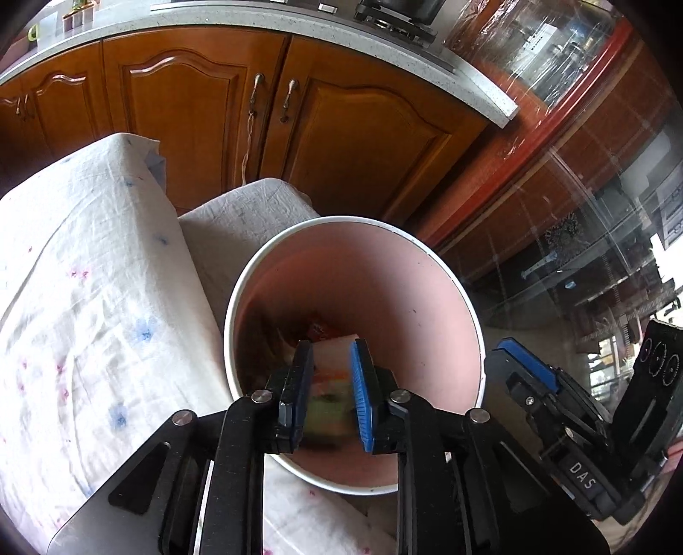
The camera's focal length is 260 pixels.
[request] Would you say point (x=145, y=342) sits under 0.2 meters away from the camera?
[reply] yep
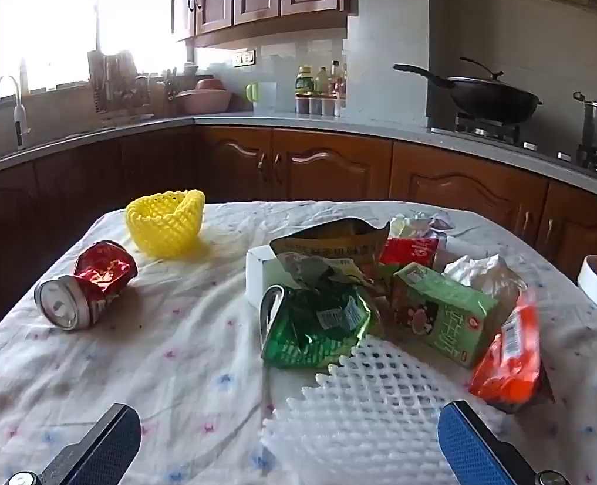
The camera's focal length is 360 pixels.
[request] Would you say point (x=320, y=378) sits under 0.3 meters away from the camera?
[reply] yep
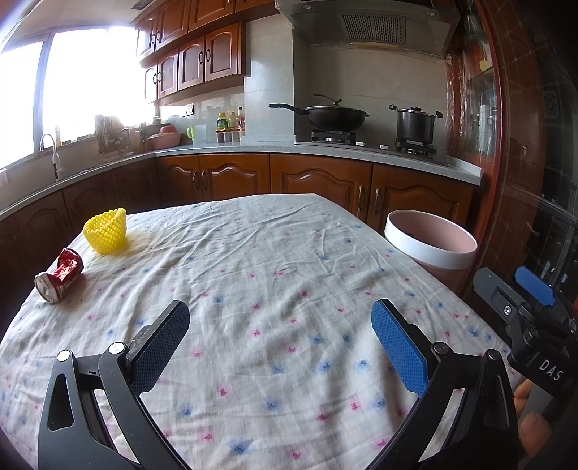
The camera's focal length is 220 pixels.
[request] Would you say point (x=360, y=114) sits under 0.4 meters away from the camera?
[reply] nope
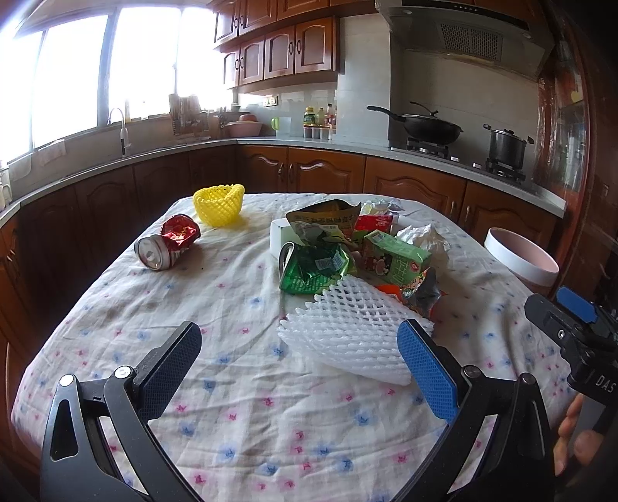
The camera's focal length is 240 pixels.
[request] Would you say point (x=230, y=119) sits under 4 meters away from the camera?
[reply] yep
